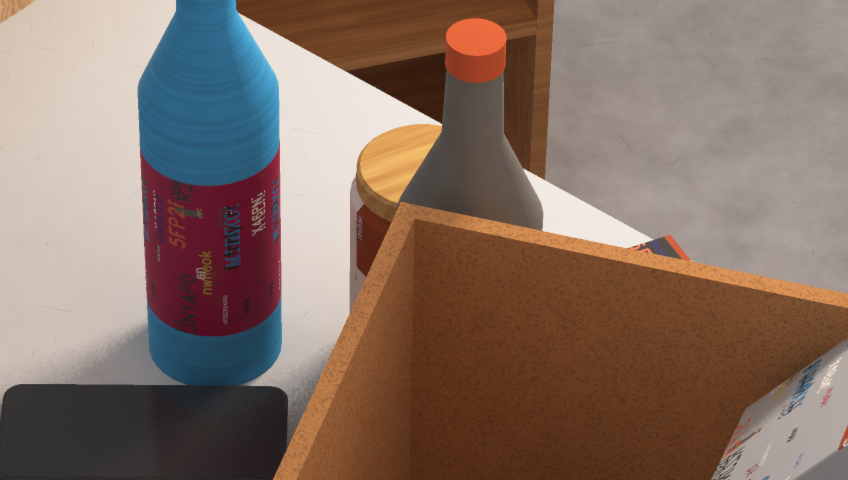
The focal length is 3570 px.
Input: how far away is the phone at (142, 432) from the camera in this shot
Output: 6.5 ft.
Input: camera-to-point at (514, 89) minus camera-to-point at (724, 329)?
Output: 4.9 ft.
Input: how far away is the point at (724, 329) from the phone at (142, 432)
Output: 1.2 ft.
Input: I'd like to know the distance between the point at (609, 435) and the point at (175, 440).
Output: 0.9 ft.
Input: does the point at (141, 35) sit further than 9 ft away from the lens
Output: Nope.
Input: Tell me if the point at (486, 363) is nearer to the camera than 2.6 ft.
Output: Nope.
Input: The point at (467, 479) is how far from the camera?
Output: 6.2 ft.
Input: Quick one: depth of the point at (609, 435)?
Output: 6.1 ft.
